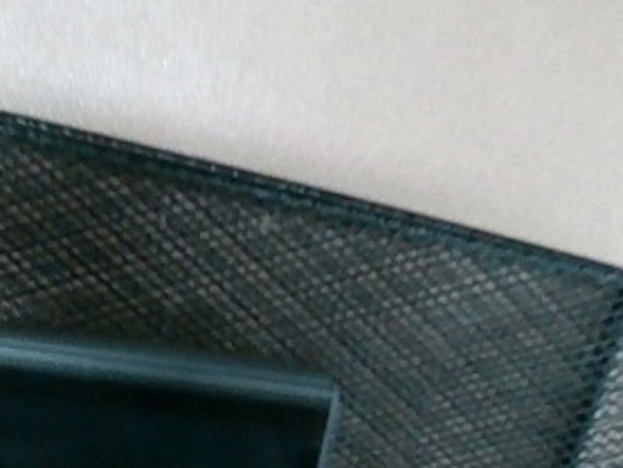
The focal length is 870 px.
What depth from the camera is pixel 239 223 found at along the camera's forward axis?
0.776 ft

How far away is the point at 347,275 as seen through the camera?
9.68 inches

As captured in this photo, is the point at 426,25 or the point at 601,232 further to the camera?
the point at 601,232

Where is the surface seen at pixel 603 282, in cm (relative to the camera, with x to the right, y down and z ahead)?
(8.2, 1.5, 26.5)

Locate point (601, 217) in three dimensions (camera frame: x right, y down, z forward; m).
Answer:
(0.081, -0.004, 0.266)

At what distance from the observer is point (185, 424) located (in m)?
0.17

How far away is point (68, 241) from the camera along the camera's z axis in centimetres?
22.5

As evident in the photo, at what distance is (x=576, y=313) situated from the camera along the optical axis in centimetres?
26.5

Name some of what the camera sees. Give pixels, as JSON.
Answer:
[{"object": "black mesh basket", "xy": [178, 178]}]

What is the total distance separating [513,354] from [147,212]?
0.11 m

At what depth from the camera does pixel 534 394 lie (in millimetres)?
264

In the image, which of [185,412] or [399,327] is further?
[399,327]

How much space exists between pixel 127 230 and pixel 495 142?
0.344 ft

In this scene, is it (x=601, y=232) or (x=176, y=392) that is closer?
(x=176, y=392)

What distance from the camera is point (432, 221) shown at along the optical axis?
24.7 centimetres

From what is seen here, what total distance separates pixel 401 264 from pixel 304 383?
8.3cm

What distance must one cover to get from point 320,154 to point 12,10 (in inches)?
3.52

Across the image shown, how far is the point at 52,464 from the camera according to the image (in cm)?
16.1
